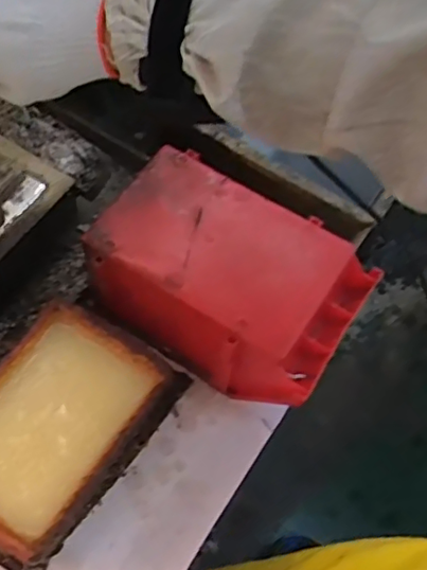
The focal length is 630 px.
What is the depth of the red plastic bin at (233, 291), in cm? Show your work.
Opposite edges: (116, 198), (334, 352)
Actual size ≈ 25.3 cm
Apparent size = √((334 − 116)² + (352 − 198)²) = 267 px
Distance = focal length × actual size ÷ apparent size = 630 × 25.3 ÷ 267 = 59.7 cm
